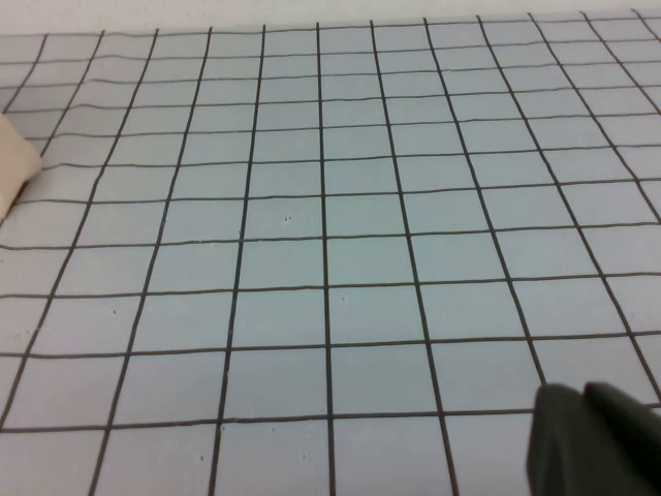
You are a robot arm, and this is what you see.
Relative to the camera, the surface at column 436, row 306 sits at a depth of 33.9 cm.
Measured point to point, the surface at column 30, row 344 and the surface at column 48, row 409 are 4.5 cm apart.
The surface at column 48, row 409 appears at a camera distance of 29.6 cm.
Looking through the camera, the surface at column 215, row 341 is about 32.4 cm away.
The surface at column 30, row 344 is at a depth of 32.4 cm.
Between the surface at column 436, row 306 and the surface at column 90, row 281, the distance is 19.5 cm.
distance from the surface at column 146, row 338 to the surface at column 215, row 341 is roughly 3.6 cm
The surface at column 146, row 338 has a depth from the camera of 32.6 cm.
